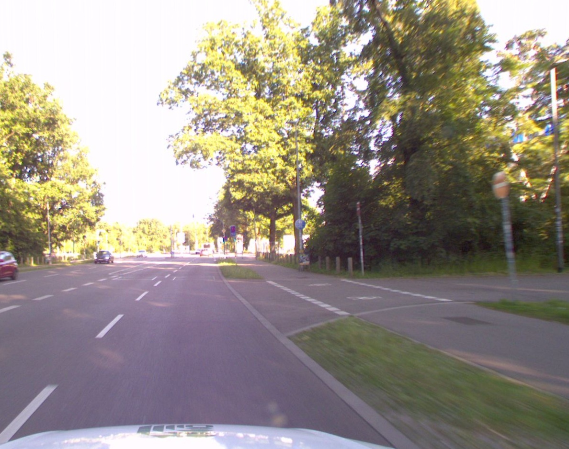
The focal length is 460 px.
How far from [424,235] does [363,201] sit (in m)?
3.31

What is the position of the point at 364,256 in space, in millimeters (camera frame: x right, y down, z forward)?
(3540, 1606, 24251)

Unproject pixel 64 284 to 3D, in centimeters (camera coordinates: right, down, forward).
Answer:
(-960, 258, 1858)

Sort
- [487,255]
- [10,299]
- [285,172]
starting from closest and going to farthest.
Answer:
[10,299], [487,255], [285,172]

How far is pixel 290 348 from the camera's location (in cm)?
738

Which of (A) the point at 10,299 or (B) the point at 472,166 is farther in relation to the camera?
(B) the point at 472,166

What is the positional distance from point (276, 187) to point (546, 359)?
34682mm

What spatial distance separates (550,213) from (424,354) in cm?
2088

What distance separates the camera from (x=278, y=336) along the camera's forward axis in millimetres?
8338

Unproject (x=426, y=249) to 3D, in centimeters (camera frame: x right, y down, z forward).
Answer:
(630, 123, 2438)

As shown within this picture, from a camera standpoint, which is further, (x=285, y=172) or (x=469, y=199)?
(x=285, y=172)

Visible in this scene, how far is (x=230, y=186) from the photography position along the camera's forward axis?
4223 centimetres

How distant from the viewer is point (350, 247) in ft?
79.1

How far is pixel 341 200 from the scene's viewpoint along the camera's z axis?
2472 cm

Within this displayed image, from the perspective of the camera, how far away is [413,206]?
2236 centimetres

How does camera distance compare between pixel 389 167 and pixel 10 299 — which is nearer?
pixel 10 299

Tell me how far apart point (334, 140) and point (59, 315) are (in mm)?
16995

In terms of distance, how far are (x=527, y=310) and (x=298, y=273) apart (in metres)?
16.2

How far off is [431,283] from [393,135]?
872 centimetres

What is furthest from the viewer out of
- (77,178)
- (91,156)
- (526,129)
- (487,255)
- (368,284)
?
(91,156)

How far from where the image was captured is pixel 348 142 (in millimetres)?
23622

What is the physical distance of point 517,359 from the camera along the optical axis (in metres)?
6.79

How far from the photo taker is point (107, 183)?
55.7m
